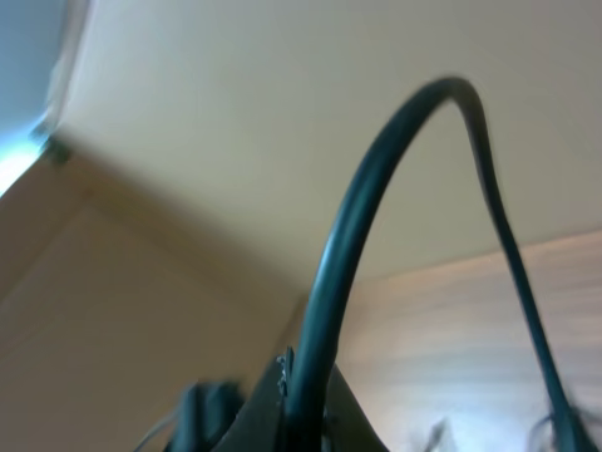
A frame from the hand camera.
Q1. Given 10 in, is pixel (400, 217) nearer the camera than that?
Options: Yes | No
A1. No

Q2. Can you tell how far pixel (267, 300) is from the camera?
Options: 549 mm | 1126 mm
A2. 1126 mm

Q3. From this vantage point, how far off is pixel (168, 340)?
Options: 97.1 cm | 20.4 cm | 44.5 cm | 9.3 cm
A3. 97.1 cm

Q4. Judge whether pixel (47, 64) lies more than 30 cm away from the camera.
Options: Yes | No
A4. Yes

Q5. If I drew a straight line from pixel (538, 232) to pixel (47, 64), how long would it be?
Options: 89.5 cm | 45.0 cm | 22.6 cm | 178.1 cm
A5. 89.5 cm

